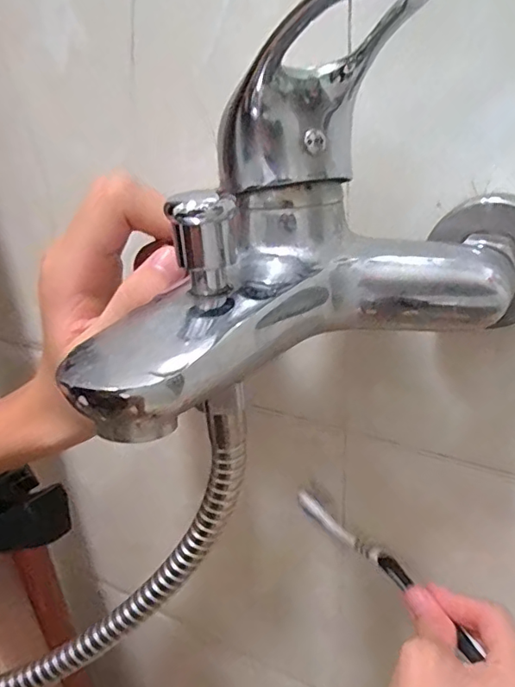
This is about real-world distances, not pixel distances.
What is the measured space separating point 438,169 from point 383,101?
0.04 m

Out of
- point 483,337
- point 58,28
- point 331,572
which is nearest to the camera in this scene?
point 483,337

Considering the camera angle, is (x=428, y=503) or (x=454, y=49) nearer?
(x=454, y=49)

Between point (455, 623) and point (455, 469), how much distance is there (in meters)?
0.09

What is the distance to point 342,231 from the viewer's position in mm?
206

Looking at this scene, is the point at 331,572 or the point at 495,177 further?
the point at 331,572

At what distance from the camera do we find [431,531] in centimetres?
33.0

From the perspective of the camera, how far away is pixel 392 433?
31.8 cm

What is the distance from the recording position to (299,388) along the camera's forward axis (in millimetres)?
337

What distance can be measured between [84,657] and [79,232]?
7.61 inches

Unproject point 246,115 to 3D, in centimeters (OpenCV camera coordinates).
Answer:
(-0.4, -7.8, 18.3)

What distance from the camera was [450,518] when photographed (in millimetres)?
318

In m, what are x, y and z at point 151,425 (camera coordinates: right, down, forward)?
(-0.029, 0.023, 0.146)

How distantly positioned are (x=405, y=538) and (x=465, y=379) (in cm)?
13.4

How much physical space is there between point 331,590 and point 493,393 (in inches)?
9.14

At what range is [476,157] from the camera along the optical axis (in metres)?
0.23

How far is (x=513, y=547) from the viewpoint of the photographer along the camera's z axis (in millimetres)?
302

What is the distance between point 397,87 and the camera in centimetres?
24.1

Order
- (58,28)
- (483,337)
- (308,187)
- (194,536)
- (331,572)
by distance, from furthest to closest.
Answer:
(331,572), (58,28), (483,337), (194,536), (308,187)

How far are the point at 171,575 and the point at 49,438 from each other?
0.327 feet

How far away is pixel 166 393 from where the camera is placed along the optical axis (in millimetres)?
145

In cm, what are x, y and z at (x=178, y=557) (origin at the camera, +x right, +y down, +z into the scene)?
(-3.3, 9.1, 22.3)

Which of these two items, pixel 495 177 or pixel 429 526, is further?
pixel 429 526
